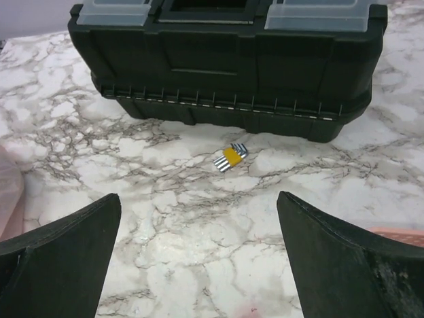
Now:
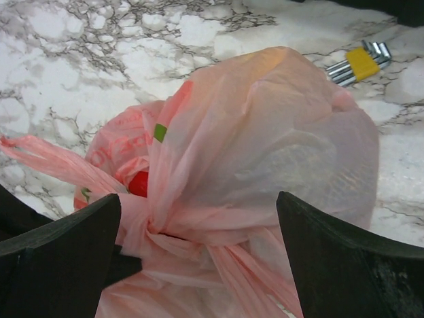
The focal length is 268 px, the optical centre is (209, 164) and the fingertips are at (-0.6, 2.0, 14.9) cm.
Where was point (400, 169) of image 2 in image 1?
[266, 216]
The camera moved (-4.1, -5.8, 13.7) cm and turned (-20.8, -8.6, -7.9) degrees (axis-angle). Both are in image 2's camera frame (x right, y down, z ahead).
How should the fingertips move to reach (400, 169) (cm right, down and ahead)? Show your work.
Same point in image 1: (266, 216)
Lens distortion: small
With the camera's turn undone = (266, 216) rotated by (20.8, 8.6, 7.9) degrees = (308, 128)
Parallax in x = 308 - 400 = -92 px
Pixels from centre = 308 - 209 = 99 px
Depth = (focal length · move right - pixels from centre · move ahead) / parallax = (268 · (-4.1) - 99 · 13.7) / (-92) = (-1098.8 - 1356.3) / (-92) = -2455.1 / (-92) = 26.7 cm
Right of the camera ≈ 19.4 cm
Down from the camera ≈ 0.5 cm
From the fingertips = (right, down, depth) - fingertips = (19.4, 0.5, 26.7) - (-0.6, 2.0, 14.9) = (20.0, -1.5, 11.8) cm
Between the fingers? no
